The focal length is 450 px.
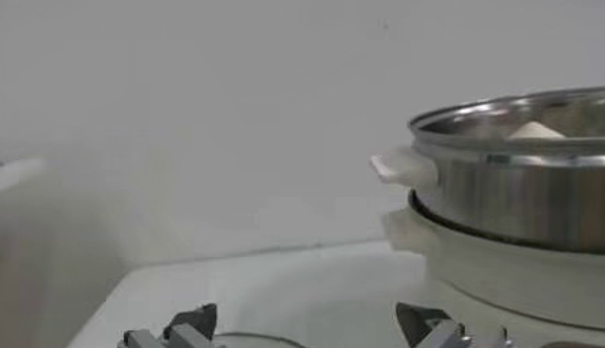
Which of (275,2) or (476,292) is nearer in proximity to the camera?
(476,292)

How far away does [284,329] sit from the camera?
0.50m

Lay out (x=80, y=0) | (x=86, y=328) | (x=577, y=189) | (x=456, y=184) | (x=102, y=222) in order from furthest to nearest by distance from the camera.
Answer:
(x=102, y=222), (x=80, y=0), (x=86, y=328), (x=456, y=184), (x=577, y=189)

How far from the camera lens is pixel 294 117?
0.69 metres

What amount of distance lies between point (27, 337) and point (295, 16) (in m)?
0.72

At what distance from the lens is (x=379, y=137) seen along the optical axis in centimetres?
69.5

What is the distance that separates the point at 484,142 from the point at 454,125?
0.592 feet

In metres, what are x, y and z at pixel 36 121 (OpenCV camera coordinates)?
(-0.415, -0.081, 0.682)

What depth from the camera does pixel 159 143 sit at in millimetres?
692

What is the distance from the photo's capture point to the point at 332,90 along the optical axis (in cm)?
67.8

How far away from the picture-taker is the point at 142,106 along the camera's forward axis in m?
0.68

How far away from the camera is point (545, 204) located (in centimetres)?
28.5

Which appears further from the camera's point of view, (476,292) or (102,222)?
(102,222)

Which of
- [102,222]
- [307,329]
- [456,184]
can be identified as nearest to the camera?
[456,184]

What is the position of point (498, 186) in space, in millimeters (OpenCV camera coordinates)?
(131, 9, 305)

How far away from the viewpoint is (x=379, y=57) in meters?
0.67

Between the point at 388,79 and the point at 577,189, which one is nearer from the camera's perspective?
the point at 577,189

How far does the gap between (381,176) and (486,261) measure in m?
0.10

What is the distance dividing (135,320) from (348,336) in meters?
0.28

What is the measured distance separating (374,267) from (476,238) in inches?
12.55

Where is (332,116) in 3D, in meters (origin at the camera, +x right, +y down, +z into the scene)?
(0.044, -0.086, 0.686)

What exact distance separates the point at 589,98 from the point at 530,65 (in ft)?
0.70

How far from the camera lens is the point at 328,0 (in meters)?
0.65
